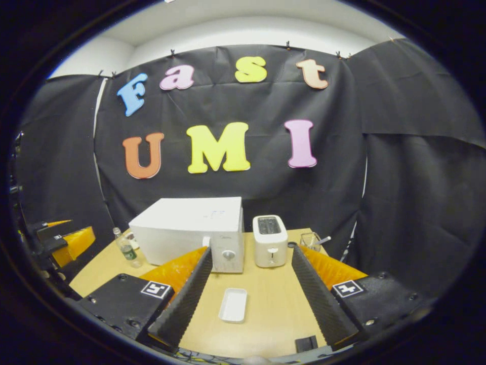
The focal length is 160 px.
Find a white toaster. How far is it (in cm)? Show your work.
Location: (269, 245)
Endpoints: (254, 242), (288, 240)
Apparent size = sqrt((288 - 254)**2 + (242 - 240)**2) = 34 px
Real size ~ 12.2 cm
Distance = focal length * real size / apparent size = 160 * 12.2 / 34 = 57.4 cm
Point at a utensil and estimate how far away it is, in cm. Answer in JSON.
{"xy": [325, 239], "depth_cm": 55.3}
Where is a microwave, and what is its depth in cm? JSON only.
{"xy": [188, 228], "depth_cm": 48.2}
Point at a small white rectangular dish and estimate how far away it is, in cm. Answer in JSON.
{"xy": [234, 304], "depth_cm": 38.7}
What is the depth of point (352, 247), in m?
1.014
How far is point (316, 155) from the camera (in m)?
0.885
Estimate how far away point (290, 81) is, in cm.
78.2
